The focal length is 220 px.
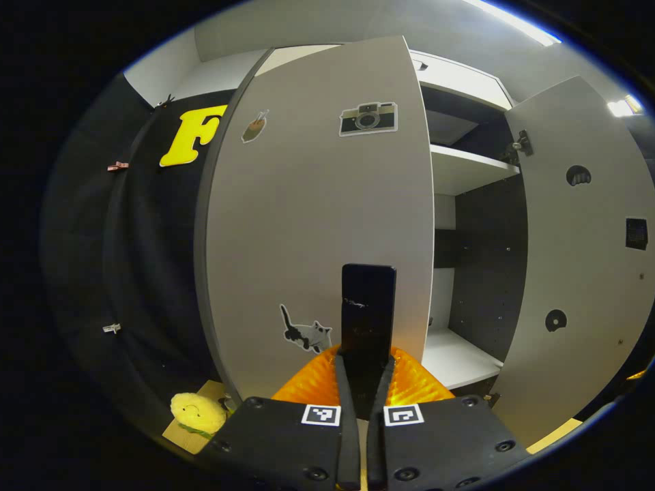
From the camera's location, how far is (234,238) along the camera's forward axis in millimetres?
229

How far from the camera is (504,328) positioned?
0.303m

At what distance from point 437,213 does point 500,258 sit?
0.802 feet

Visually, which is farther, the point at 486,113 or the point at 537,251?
the point at 486,113

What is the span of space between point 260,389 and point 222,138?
38.6cm

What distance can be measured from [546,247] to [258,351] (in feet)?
1.446

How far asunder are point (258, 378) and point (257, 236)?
0.202 metres

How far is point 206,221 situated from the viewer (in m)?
0.245

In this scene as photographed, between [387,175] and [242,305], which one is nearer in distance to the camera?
[387,175]

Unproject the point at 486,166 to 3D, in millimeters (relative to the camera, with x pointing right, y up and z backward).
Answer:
(276, 166, -288)

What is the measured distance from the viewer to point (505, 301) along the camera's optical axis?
12.39 inches

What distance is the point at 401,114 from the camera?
0.162 meters

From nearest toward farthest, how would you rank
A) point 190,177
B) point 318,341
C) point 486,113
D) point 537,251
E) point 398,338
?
1. point 398,338
2. point 318,341
3. point 537,251
4. point 486,113
5. point 190,177

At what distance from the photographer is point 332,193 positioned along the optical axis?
0.185 m

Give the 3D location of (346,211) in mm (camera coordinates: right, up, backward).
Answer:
(15, 32, -178)

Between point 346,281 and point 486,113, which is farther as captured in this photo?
point 486,113

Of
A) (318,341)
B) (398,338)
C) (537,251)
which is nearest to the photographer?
(398,338)

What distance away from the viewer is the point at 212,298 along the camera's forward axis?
0.242 metres

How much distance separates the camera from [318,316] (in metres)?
0.186

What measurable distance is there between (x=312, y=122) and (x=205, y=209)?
17.2 centimetres

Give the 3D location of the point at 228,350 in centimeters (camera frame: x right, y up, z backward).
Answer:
(-13.8, -15.5, -23.8)

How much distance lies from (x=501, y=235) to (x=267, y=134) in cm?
46.1

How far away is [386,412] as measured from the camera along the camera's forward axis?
0.056 m
